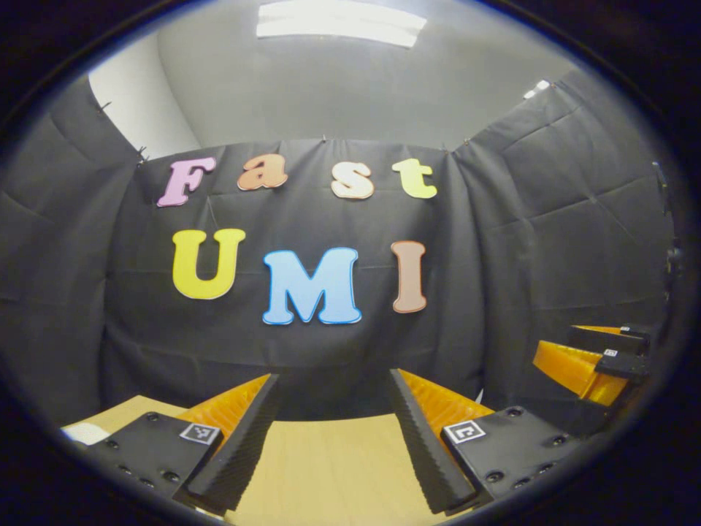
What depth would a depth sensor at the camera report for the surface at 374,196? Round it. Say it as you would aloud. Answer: one hundred eleven centimetres
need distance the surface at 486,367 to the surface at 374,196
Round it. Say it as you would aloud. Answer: one hundred seven centimetres
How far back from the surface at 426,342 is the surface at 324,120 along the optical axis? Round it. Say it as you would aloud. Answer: one hundred fifteen centimetres
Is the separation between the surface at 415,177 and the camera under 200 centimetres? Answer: yep
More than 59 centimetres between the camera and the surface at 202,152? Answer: yep
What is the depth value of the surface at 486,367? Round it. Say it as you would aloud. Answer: eighty-one centimetres
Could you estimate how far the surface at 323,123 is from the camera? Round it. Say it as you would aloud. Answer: two hundred ten centimetres
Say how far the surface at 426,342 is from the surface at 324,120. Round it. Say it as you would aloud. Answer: two hundred fifty-one centimetres
